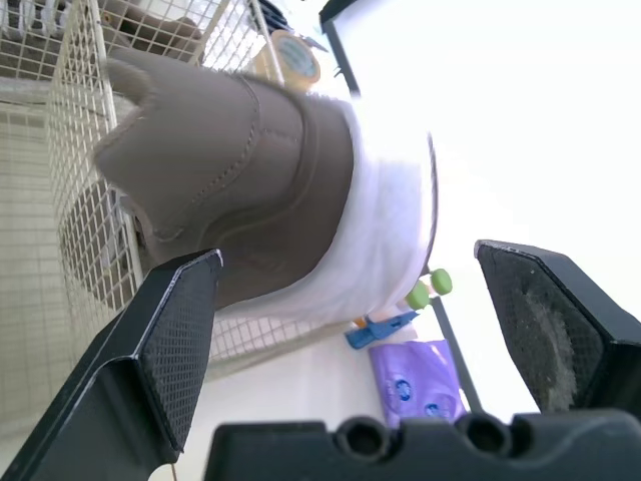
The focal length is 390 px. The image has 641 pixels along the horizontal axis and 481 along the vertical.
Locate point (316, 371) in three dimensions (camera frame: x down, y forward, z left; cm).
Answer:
(14.7, 43.4, 0.5)

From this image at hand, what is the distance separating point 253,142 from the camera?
10.0 cm

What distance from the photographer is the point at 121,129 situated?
3.71 inches

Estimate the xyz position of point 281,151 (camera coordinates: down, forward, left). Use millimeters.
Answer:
(-23, 104, 10)

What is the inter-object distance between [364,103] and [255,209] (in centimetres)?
5.0

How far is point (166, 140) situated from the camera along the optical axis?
95 mm

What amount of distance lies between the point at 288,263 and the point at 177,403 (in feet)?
0.176

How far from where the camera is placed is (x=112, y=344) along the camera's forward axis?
0.062 metres

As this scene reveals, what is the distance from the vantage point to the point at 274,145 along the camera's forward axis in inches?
4.05

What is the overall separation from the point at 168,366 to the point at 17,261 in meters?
0.304

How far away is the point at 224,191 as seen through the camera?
0.342 feet

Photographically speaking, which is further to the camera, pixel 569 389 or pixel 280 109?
pixel 280 109

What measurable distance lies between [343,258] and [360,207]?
0.016 metres

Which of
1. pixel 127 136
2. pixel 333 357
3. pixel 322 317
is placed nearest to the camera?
pixel 127 136

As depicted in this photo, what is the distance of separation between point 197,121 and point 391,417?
1.386ft

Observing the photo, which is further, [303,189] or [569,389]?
[303,189]

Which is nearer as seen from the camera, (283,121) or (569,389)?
(569,389)

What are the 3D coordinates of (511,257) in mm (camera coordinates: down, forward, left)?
(4, 86, -42)

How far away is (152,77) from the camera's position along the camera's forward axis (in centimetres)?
9.2

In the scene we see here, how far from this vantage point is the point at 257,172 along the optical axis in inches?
4.06

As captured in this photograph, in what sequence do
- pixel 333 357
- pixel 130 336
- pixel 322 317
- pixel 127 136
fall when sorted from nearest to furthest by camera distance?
pixel 130 336 < pixel 127 136 < pixel 322 317 < pixel 333 357

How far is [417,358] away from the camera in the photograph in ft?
1.511
